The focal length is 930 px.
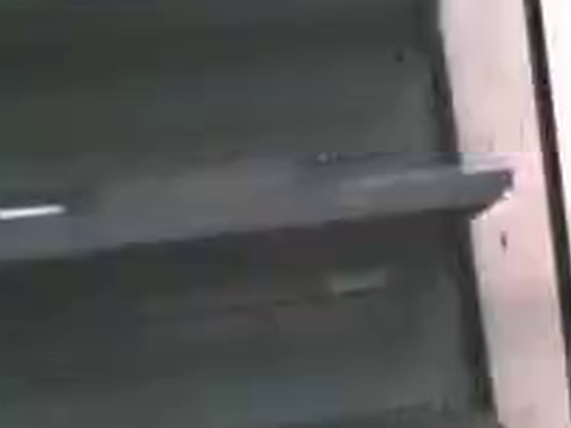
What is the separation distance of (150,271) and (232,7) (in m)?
0.44

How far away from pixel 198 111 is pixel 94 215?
1.461 feet

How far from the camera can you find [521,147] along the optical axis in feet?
3.81

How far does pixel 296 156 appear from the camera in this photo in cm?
157.6

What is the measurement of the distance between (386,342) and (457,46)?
1.694 ft

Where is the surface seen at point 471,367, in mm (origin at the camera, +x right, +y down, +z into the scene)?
(311, 256, 1519)

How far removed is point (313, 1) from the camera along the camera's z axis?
1438mm

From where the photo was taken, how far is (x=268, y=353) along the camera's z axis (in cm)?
151.0

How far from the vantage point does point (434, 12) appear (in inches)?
62.05

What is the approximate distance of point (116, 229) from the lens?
1.17m

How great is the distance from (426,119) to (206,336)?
0.52 meters

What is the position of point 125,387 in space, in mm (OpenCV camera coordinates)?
(-255, 280, 1498)

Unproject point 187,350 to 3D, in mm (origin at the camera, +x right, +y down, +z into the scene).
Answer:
(-156, 222, 1506)

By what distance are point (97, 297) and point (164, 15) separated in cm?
45.5

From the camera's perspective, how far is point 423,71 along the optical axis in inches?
62.82

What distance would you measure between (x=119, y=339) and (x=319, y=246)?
0.35 m

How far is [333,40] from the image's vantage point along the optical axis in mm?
1590

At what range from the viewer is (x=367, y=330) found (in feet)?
4.98
